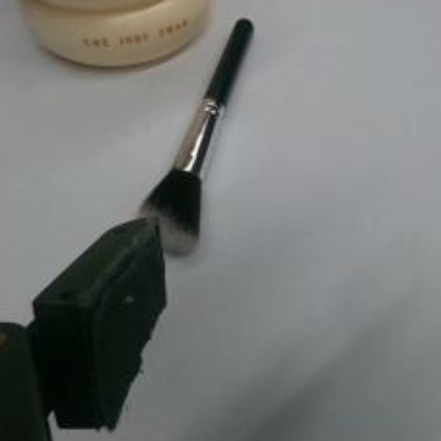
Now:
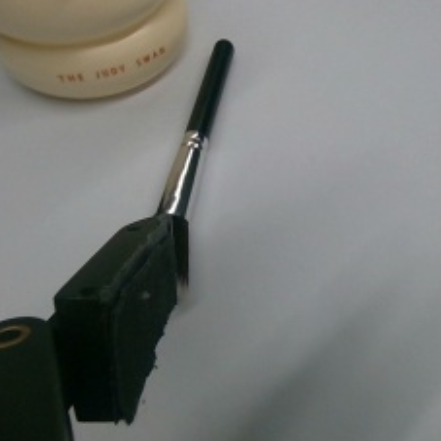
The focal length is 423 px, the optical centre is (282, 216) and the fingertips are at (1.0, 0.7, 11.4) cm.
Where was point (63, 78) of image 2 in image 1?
[88, 42]
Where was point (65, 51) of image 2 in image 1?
[92, 16]
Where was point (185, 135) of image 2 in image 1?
[202, 102]
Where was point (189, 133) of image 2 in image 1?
[206, 100]
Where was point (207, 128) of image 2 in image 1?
[224, 97]
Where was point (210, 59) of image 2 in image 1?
[230, 35]
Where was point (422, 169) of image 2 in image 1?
[432, 162]
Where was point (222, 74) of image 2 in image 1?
[241, 50]
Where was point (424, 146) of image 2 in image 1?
[434, 139]
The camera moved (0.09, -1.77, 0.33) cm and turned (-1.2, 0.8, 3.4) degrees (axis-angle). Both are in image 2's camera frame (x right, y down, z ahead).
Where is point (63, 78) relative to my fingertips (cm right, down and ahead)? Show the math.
Same point in image 1: (88, 42)
Lens distortion: small
Corrected for the turn = (88, 42) rotated by (1.2, -0.8, -3.4) degrees = (69, 43)
Shift in y = 43 - 78 = -35 px
Pixels from centre = 43 - 216 = -173 px
Depth = (focal length * move down - pixels from centre * move ahead) / shift = (423 * (-1.77) - (-173) * 0.33) / (-35) = (-748.71 - (-57.09)) / (-35) = -691.62 / (-35) = 19.8 cm
Right of the camera = (x - centre x) * depth / focal length = (63 - 282) * 19.8 / 423 = -10.3 cm
Down from the camera = (y - centre y) * depth / focal length = (78 - 216) * 19.8 / 423 = -6.5 cm
Offset = (right, down, depth) - fingertips = (-10.3, -6.5, 19.8) - (1.0, 0.7, 11.4) = (-11.3, -7.2, 8.4) cm
If I closed now, would that point be between the fingertips? no
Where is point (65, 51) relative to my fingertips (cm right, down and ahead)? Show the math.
Same point in image 1: (92, 16)
Lens distortion: small
Corrected for the turn = (92, 16) rotated by (1.2, -0.8, -3.4) degrees = (71, 16)
Shift in y = 16 - 51 = -35 px
Pixels from centre = 16 - 216 = -200 px
Depth = (focal length * move down - pixels from centre * move ahead) / shift = (423 * (-1.77) - (-200) * 0.33) / (-35) = (-748.71 - (-66)) / (-35) = -682.71 / (-35) = 19.5 cm
Right of the camera = (x - centre x) * depth / focal length = (65 - 282) * 19.5 / 423 = -10.0 cm
Down from the camera = (y - centre y) * depth / focal length = (51 - 216) * 19.5 / 423 = -7.6 cm
Offset = (right, down, depth) - fingertips = (-10.0, -7.6, 19.5) - (1.0, 0.7, 11.4) = (-11.0, -8.3, 8.1) cm
If I closed now, would that point be between the fingertips? no
